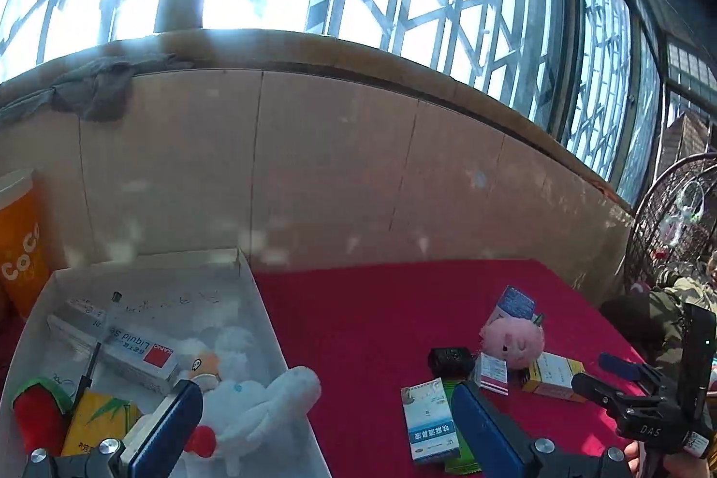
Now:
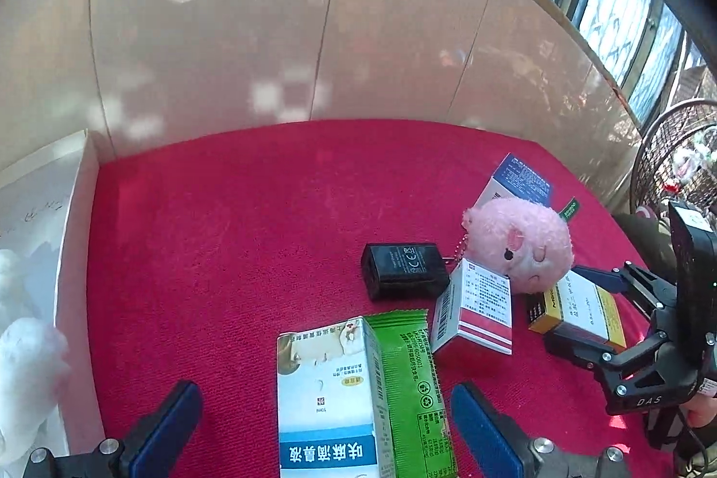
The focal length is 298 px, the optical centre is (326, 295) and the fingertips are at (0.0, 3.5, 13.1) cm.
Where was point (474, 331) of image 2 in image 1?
[488, 385]
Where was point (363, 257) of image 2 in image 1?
[430, 354]
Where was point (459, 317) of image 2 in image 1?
[480, 379]
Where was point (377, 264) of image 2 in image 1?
[438, 357]
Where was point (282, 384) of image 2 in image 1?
[407, 408]
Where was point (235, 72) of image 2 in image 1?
[341, 227]
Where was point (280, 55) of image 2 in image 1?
[368, 217]
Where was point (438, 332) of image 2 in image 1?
[471, 385]
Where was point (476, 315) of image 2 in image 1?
[489, 378]
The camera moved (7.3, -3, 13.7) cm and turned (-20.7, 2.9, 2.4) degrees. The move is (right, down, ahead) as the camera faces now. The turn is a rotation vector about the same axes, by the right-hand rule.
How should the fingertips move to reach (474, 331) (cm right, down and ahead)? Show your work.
In image 1: (488, 385)
Lens distortion: too large to triangulate
Estimated depth ≈ 12.1 cm
Right of the camera ≈ 6.6 cm
Down from the camera ≈ 1.6 cm
From the fingertips = (right, down, depth) - fingertips = (6.6, 1.6, 12.1) - (0.0, 3.5, 13.1) = (6.6, -1.9, -1.0) cm
Between the fingers? no
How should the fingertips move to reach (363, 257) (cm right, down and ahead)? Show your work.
In image 1: (430, 354)
Lens distortion: too large to triangulate
Estimated depth ≈ 16.4 cm
Right of the camera = (x - centre x) × depth / focal length = (363 - 326) × 16.4 / 298 = 2.0 cm
Down from the camera = (y - centre y) × depth / focal length = (257 - 295) × 16.4 / 298 = -2.1 cm
From the fingertips = (right, down, depth) - fingertips = (2.0, -2.1, 16.4) - (0.0, 3.5, 13.1) = (2.0, -5.6, 3.3) cm
Between the fingers? no
